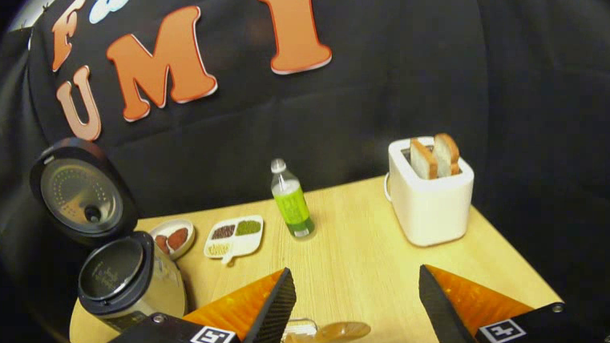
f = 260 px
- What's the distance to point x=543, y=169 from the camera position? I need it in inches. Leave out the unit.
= 18.7
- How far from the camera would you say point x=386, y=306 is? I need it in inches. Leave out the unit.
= 13.8
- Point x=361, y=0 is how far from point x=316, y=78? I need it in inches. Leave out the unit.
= 11.2
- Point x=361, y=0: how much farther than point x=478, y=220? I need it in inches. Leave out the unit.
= 3.2
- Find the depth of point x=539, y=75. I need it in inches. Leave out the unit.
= 15.7
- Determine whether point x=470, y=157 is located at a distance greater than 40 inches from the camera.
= No
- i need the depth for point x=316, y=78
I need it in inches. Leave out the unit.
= 25.6
